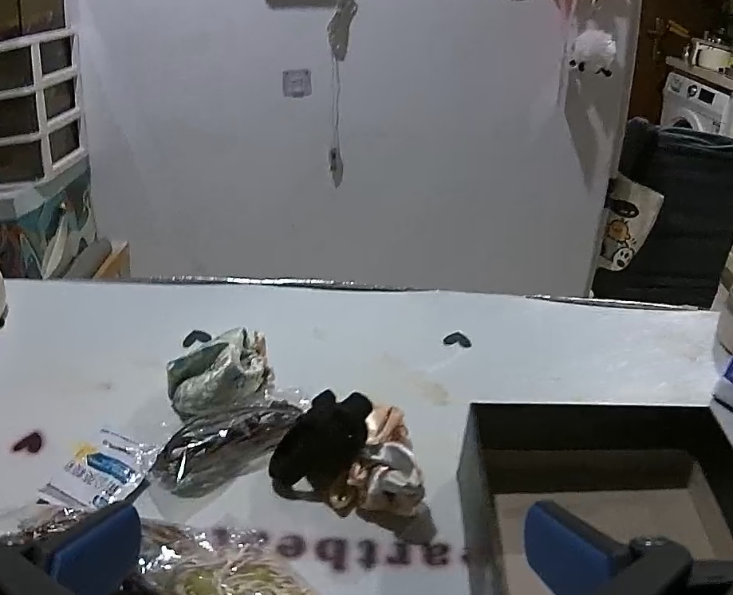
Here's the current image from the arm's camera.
A straight line from the black scrunchie at column 321, row 440 to the open black box at column 604, row 492 would be 22.1 centimeters long.
A straight line from the silvery foil pack at column 222, row 444 to the rolled green-white cloth at column 218, row 370 would be 6.5 centimeters long.
A straight line from the surface at column 87, row 407 to the surface at column 703, row 123 would be 287.9 centimeters long.
A straight line from the surface at column 695, row 196 to the surface at column 399, row 507 would be 122.9 centimeters long.
